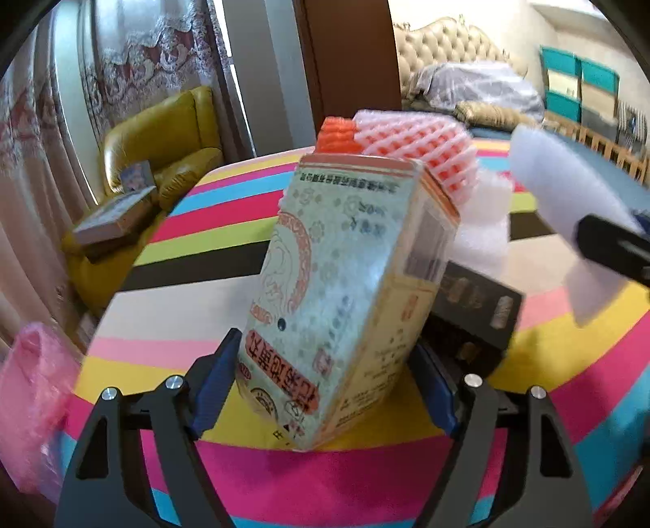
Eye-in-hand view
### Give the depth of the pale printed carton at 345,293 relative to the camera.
69 millimetres

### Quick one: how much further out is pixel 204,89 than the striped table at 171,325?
937 millimetres

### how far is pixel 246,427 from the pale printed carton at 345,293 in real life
95 millimetres

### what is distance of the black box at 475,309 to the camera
92 millimetres

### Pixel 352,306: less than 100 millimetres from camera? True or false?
True

